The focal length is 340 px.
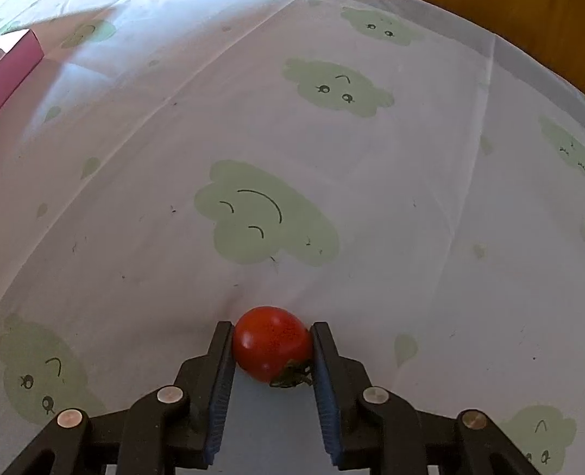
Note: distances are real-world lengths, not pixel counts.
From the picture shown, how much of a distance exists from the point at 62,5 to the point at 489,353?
0.474 meters

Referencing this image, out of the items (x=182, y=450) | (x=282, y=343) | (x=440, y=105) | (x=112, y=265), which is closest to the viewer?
(x=182, y=450)

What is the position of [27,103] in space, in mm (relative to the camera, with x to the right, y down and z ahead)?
(-184, -97, 166)

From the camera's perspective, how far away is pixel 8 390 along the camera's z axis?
0.097 metres

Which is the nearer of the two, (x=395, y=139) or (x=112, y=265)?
(x=112, y=265)

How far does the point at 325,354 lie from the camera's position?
9.7cm

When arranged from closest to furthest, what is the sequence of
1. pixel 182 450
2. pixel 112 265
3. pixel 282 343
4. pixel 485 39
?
pixel 182 450 → pixel 282 343 → pixel 112 265 → pixel 485 39

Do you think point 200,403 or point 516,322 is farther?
point 516,322

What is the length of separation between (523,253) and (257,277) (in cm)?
13.8

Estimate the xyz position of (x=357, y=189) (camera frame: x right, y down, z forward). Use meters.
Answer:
(0.030, -0.022, 0.153)

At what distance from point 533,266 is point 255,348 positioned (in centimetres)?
14.8

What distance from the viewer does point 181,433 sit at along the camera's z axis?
66mm

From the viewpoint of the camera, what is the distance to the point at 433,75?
19.6 centimetres

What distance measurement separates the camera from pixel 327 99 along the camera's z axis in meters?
0.177

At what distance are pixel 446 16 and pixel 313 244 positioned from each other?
274 mm

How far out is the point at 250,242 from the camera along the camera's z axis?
0.139 meters

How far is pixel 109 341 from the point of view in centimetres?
11.5

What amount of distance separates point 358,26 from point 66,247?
242mm

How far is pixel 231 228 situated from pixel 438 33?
0.240 metres

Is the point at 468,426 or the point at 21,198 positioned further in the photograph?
the point at 21,198

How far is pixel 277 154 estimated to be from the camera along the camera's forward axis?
0.520ft

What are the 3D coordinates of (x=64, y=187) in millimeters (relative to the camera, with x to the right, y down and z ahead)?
(-117, -27, 142)

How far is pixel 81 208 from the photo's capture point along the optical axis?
0.452 ft
